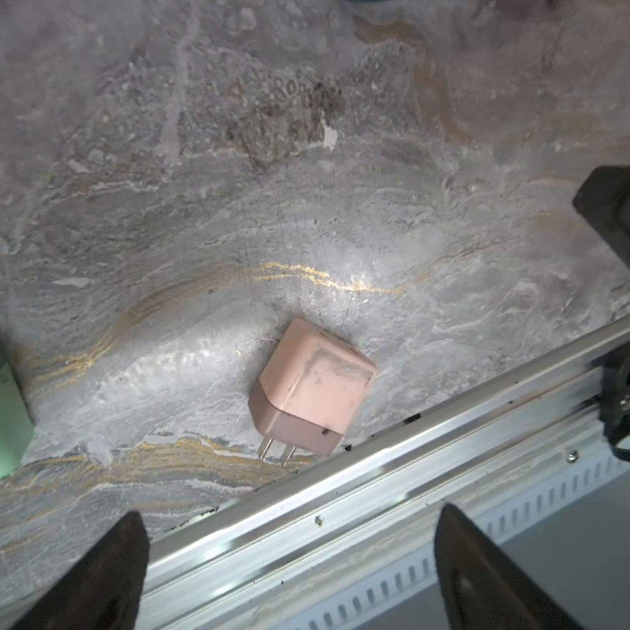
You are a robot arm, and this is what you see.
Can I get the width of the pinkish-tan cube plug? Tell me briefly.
Approximately 4.4cm.
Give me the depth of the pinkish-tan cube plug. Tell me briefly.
14.4cm or so.
